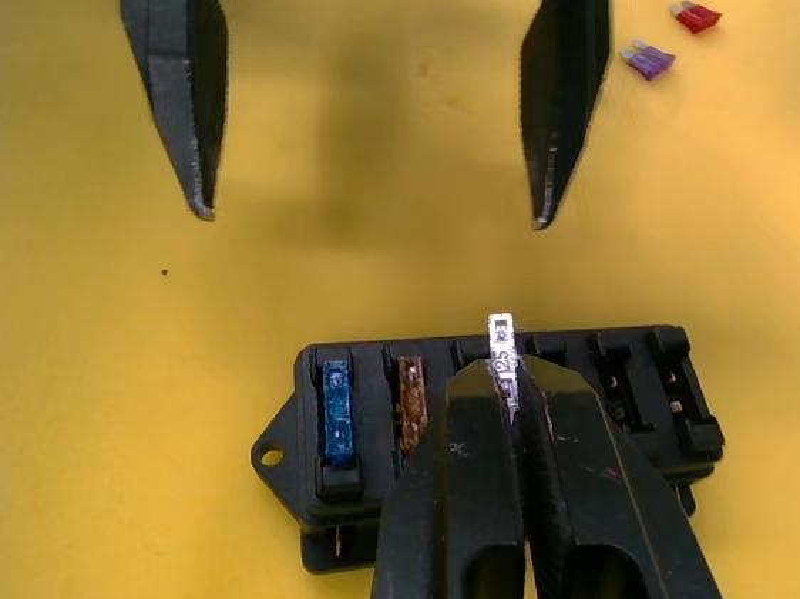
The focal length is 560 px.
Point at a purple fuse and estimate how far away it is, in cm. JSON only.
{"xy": [649, 60], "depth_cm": 22.6}
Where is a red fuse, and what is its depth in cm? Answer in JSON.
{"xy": [698, 17], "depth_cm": 24.7}
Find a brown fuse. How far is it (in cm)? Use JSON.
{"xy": [413, 397], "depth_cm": 11.7}
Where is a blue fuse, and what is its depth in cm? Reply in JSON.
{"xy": [336, 387], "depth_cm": 11.4}
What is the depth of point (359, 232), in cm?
16.3
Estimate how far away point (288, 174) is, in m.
0.169
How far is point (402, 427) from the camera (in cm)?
11.5
